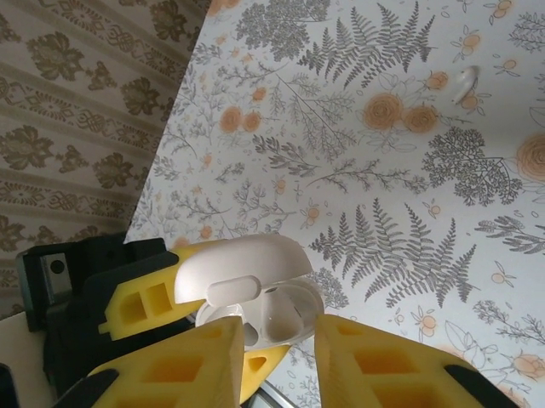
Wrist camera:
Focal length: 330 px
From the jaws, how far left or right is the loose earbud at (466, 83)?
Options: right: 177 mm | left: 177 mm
right: 177 mm
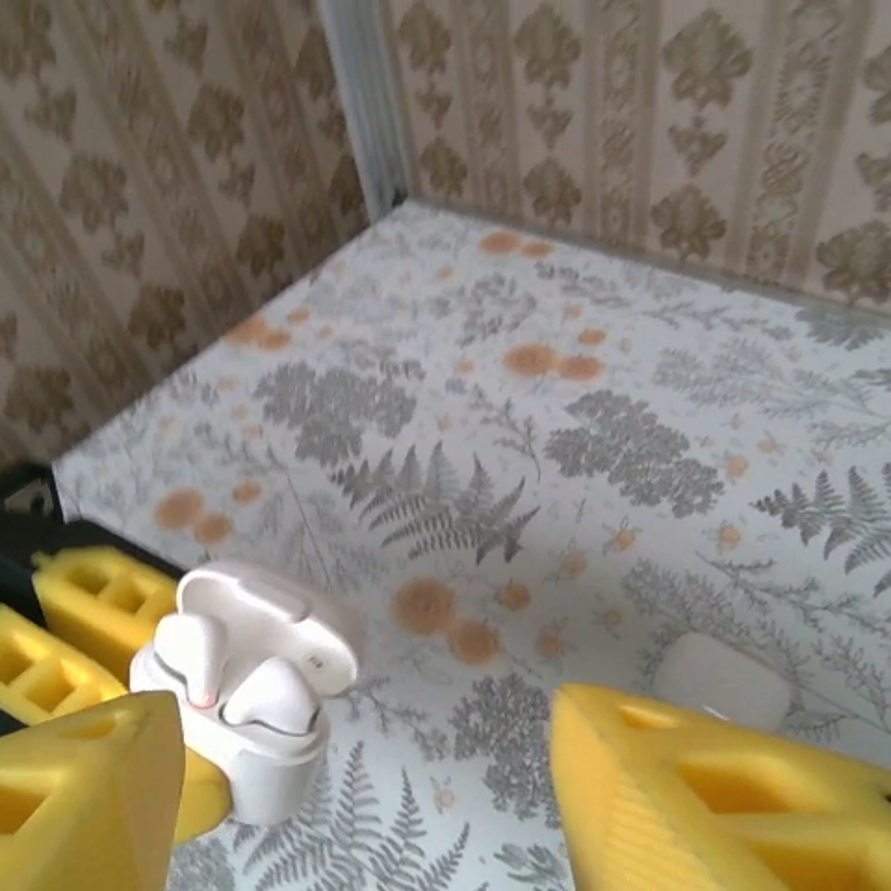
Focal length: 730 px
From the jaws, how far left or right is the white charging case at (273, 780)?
Left: 18 mm
